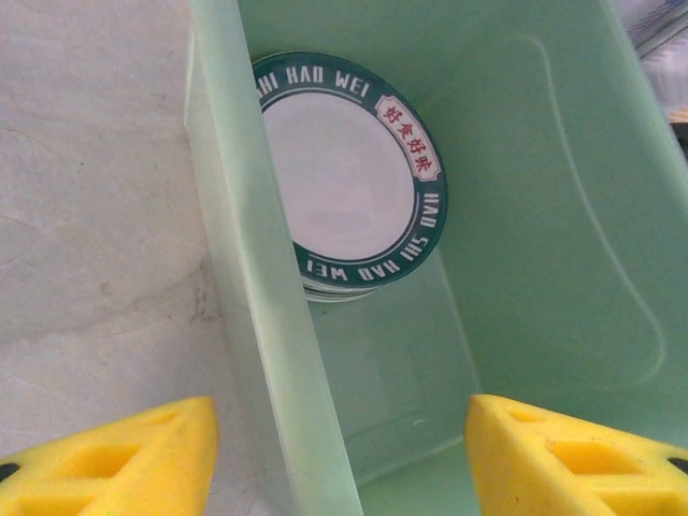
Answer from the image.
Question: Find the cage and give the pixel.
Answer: I can't tell, because I don't see any cage.

Question: Where in the image do you see the top plate, and how far from the camera (in centimetres)?
Answer: column 349, row 172, 32.3 centimeters

